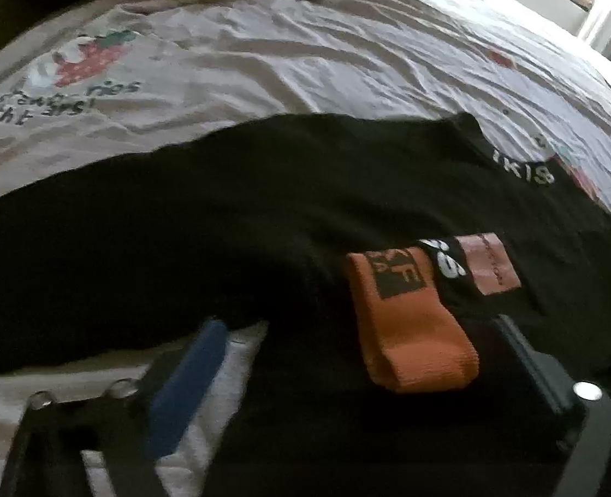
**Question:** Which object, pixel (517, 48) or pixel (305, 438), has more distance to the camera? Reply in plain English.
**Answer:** The more distant is pixel (517, 48).

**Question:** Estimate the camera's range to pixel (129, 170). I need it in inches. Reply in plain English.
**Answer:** Roughly 7.9 in.

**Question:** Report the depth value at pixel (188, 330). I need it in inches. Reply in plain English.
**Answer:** That's 6.2 in.

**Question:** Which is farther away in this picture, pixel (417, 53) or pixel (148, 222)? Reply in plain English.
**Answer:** Pixel (417, 53), I'd say.

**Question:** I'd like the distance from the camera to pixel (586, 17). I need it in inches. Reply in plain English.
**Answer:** About 58.8 in.

